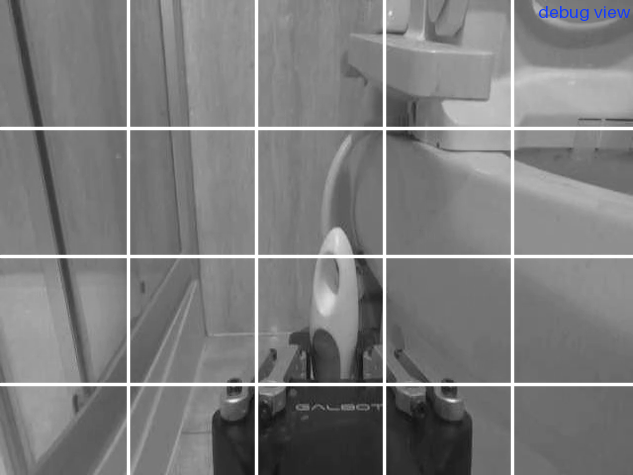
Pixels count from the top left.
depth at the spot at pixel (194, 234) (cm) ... 65.8
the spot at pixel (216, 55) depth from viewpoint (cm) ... 60.7
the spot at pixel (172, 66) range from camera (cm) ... 58.4
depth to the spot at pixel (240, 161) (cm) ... 65.2
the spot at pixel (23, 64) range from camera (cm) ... 28.4
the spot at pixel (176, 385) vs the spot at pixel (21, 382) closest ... spot at pixel (21, 382)
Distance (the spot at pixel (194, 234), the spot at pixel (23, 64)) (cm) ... 38.8
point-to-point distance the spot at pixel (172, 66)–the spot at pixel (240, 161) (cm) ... 17.4
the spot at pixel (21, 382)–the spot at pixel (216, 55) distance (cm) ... 49.1
